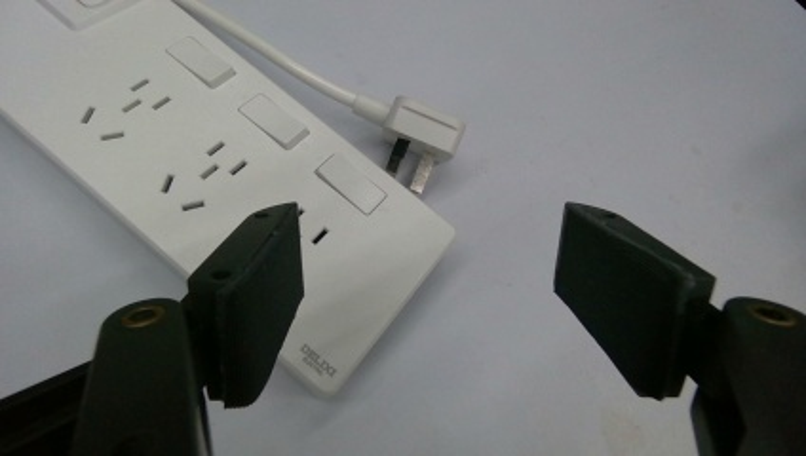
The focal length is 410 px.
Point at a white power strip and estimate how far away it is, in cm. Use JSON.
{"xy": [183, 137], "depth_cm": 16.7}
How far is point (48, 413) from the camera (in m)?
0.061
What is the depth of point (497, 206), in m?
0.215
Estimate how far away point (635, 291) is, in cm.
8.0
